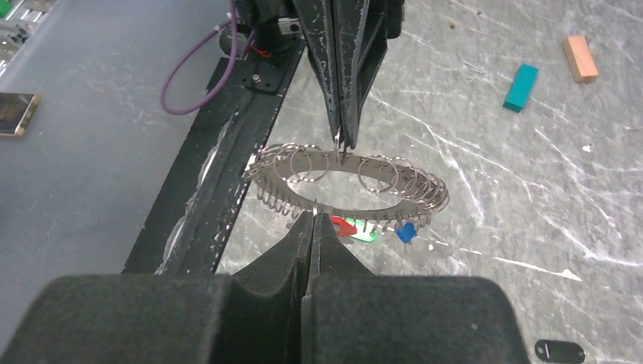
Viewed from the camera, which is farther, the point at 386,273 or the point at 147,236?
the point at 147,236

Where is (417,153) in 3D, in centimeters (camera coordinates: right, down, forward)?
(12.6, -3.7, 45.9)

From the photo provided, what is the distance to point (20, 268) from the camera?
1.439 feet

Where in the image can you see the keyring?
(303, 161)

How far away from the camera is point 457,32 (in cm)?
52.9

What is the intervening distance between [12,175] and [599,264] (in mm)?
817

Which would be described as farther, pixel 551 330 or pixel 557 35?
pixel 557 35

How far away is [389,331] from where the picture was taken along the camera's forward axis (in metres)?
0.030

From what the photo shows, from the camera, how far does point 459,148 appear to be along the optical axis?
45.8 centimetres

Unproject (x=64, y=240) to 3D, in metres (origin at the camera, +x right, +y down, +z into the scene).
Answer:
(-0.362, 0.083, 0.448)

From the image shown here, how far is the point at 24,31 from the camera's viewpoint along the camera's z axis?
1.958 feet

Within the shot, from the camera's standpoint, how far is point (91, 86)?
542 millimetres

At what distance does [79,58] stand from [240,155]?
14.36 inches

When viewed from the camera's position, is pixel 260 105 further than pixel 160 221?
Yes

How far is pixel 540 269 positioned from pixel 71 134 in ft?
2.272

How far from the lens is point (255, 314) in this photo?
0.045 m

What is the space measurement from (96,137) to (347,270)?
56.3 centimetres

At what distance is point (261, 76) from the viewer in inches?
20.21
